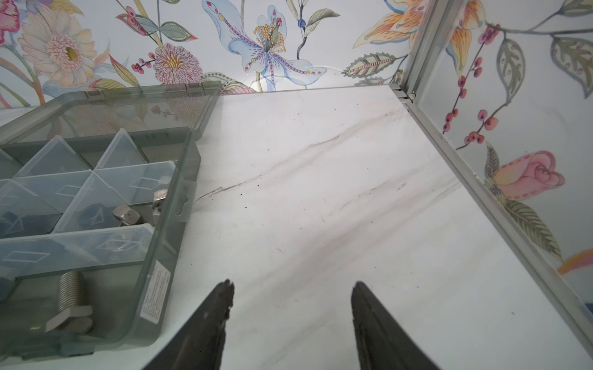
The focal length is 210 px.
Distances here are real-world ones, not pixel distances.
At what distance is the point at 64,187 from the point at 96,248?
0.282ft

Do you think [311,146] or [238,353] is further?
[311,146]

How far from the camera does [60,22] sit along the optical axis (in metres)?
0.346

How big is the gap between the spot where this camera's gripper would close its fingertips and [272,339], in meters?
0.092

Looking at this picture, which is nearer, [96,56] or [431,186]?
[431,186]

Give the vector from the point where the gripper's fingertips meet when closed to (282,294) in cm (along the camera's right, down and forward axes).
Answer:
(-0.5, 4.4, 8.2)

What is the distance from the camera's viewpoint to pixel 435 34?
348 mm

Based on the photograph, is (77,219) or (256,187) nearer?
(77,219)

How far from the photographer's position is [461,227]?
20.9 centimetres

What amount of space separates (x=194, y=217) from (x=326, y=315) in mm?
159

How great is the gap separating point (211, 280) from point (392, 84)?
46.5 cm

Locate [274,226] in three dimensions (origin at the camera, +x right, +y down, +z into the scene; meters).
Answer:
(-0.016, 0.049, 0.217)

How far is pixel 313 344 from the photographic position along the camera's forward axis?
0.155 meters

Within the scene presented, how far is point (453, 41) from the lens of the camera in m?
0.333

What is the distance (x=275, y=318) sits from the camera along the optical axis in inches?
6.53

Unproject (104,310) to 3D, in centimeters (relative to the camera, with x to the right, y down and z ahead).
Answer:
(-15.3, 10.5, 17.2)

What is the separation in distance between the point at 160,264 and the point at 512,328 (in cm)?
27.1

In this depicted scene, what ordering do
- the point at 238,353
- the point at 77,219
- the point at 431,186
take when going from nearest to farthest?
the point at 238,353
the point at 77,219
the point at 431,186

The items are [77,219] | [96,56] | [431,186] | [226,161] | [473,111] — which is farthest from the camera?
[96,56]

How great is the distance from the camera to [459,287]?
17.5 centimetres

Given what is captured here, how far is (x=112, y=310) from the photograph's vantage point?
0.172m

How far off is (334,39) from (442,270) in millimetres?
383

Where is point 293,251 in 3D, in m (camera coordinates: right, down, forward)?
(0.004, 0.068, 0.199)

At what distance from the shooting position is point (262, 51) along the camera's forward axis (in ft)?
1.310

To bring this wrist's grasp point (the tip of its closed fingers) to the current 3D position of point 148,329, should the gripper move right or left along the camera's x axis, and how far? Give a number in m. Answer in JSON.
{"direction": "left", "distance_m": 0.097}

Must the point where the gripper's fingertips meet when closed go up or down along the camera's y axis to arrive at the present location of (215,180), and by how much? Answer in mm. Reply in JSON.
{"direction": "up", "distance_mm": 45}

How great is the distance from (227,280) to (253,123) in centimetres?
22.3
